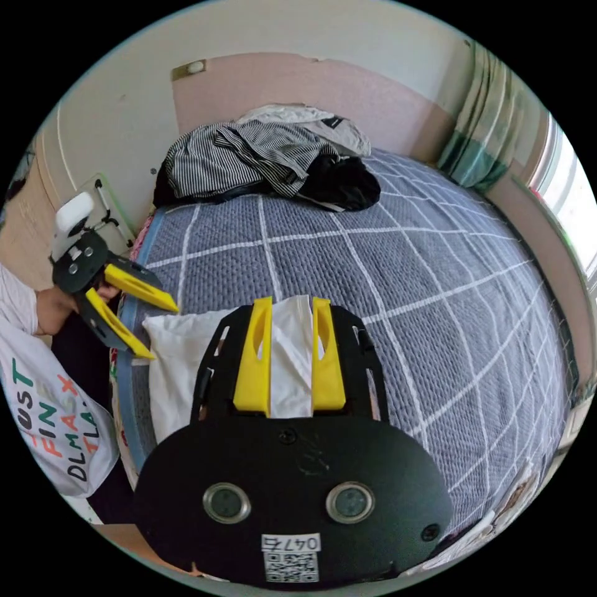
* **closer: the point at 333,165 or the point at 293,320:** The point at 293,320.
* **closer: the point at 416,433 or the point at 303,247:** The point at 416,433.
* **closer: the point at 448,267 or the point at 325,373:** The point at 325,373.
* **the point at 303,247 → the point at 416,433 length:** 31.8 cm.
